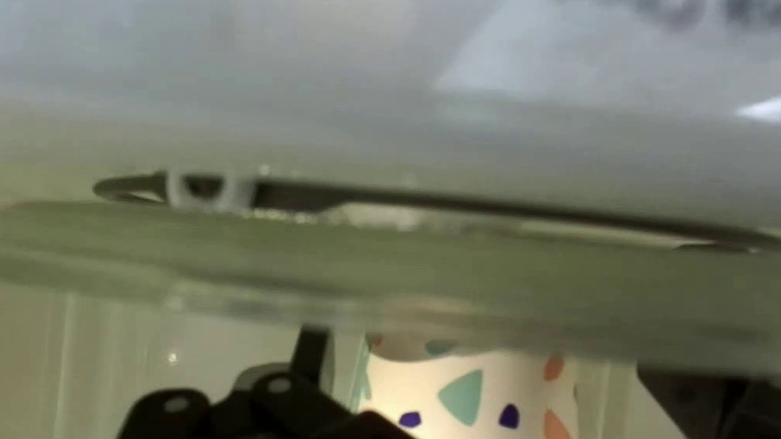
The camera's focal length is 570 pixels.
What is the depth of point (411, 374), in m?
0.148
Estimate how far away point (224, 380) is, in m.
0.339
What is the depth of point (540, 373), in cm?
14.6
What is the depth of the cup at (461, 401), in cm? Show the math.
Actual size: about 6.2 cm
Edge pixels: (354, 388), (578, 417)
Size in pixels = sqrt((578 - 354)^2 + (417 - 388)^2) = 226 px
Distance from the camera = focal length * actual size / size in pixels = 570 * 6.2 / 226 = 15.6 cm
